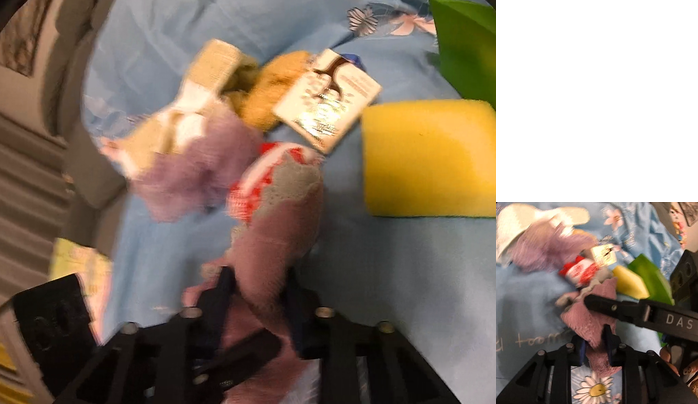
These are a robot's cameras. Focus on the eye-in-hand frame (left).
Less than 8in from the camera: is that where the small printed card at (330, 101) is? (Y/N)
Y.
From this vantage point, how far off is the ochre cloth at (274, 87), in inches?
About 6.6in.
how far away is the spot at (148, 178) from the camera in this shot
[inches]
About 5.6in.
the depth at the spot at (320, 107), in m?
About 0.129m.
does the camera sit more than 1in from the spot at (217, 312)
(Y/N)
Y.
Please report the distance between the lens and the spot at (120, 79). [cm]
About 33.4cm.
